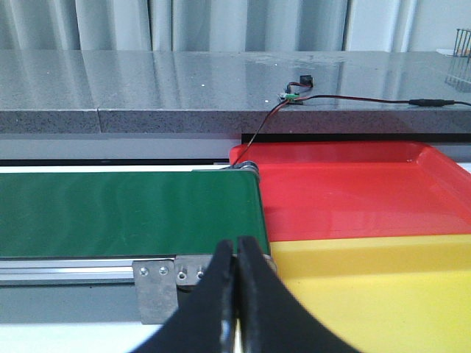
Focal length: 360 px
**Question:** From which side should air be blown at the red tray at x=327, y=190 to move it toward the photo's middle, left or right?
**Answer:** right

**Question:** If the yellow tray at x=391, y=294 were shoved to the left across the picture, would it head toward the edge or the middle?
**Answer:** the middle

